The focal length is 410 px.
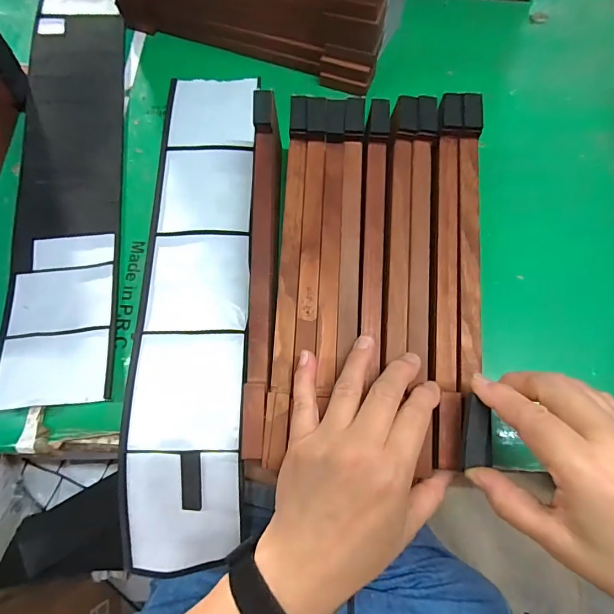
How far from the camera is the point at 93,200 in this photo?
404mm

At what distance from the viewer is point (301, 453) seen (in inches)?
10.26

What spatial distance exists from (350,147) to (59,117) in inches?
12.44

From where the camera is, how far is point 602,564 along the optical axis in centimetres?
20.0

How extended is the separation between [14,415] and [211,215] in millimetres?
242

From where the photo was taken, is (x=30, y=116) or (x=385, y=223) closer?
(x=385, y=223)

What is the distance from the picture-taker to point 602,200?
39.9cm

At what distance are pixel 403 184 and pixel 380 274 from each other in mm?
80

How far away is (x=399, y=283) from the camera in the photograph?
31.9 centimetres

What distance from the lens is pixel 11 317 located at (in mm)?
363

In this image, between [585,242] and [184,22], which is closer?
[585,242]

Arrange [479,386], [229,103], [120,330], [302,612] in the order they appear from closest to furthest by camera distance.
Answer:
[302,612] → [479,386] → [120,330] → [229,103]

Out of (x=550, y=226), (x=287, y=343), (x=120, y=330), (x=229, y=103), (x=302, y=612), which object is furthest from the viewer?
(x=229, y=103)

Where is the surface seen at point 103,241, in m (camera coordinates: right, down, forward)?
(-0.192, -0.062, 0.387)

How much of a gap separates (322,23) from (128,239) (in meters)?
0.29

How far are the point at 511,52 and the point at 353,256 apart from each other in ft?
1.16

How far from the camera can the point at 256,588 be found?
0.775 ft

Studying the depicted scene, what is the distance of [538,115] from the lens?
0.44 meters

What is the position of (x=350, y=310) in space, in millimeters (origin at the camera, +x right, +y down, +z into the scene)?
(34, 3, 316)

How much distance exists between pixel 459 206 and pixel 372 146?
87 mm

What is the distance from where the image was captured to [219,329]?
360mm

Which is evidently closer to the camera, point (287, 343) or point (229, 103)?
point (287, 343)

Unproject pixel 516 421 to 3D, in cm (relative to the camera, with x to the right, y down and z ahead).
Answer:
(12.1, 6.6, 23.6)
